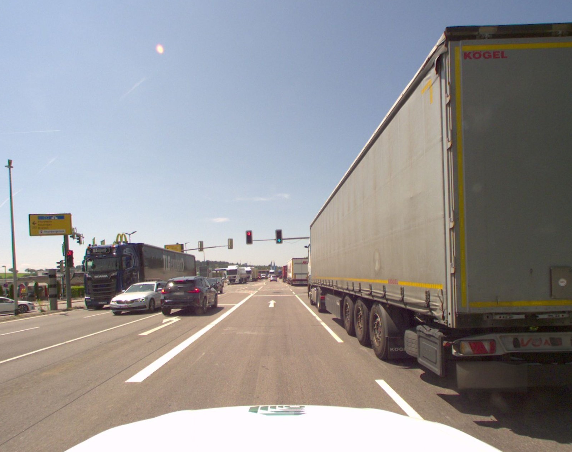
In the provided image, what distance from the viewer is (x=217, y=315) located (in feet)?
44.0

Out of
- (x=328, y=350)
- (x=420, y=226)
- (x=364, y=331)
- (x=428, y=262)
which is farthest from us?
(x=364, y=331)

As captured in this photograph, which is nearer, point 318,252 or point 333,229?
point 333,229

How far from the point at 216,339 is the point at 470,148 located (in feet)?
22.9

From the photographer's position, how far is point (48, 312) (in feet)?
61.2

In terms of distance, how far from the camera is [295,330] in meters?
9.68

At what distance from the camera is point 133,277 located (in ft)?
69.6

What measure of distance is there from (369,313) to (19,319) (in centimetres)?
1781

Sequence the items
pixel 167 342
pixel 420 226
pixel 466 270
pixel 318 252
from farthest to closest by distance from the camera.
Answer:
pixel 318 252 > pixel 167 342 > pixel 420 226 > pixel 466 270

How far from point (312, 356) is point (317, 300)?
8633 mm

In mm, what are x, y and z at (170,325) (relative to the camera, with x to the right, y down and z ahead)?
(-3779, 3206, 10834)

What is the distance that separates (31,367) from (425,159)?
23.0 ft

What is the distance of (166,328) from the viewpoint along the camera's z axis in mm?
10109

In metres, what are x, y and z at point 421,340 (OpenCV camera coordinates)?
(1.79, 1.50, 4.49)

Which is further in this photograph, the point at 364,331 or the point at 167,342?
the point at 167,342

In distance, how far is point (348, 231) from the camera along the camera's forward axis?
8.18m

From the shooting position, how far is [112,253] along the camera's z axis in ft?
66.7

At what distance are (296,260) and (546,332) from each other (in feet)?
141

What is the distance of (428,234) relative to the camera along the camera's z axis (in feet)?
13.3

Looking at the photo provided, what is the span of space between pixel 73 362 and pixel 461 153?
676 cm

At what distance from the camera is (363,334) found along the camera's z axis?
7.23m

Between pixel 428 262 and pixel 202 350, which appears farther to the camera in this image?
pixel 202 350

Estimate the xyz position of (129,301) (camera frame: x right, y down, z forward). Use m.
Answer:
(-7.46, 3.53, 15.86)
